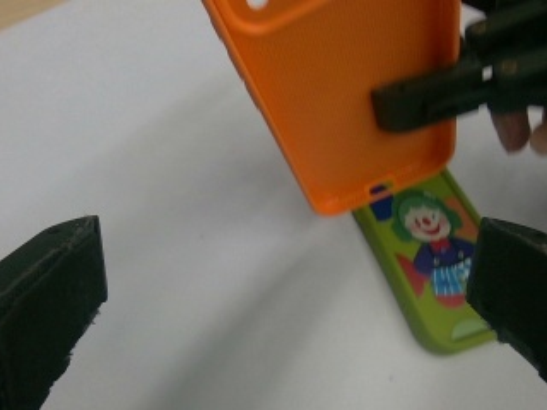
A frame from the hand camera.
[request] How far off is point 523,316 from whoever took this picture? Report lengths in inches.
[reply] About 3.0 in.
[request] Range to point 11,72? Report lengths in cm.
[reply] Approximately 26.3 cm.
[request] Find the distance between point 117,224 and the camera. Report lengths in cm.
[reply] 21.2 cm or so.
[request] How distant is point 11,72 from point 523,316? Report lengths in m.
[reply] The distance is about 0.331 m.
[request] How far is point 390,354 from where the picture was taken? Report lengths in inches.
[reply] The depth is 7.8 in.
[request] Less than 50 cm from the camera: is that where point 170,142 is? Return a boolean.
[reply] True
